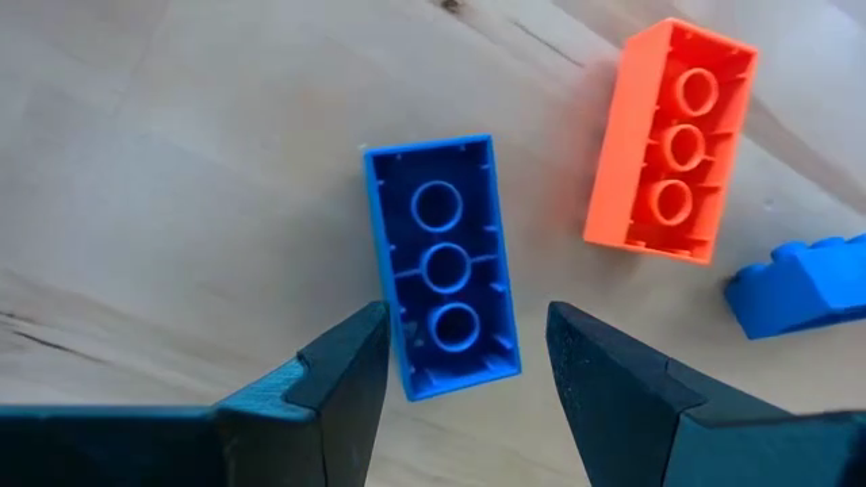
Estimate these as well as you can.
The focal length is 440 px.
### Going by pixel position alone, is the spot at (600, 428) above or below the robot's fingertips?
In the picture, the spot at (600, 428) is below the robot's fingertips.

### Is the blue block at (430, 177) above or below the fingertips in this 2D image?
The blue block at (430, 177) appears above the fingertips in the 2D image.

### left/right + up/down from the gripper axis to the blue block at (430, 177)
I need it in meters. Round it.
Shift 0.01 meters to the left and 0.03 meters up.

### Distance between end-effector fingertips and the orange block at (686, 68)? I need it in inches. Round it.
I'd put it at 4 inches.

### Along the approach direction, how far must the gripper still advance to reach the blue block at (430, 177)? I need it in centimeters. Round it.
Still 2 centimeters.

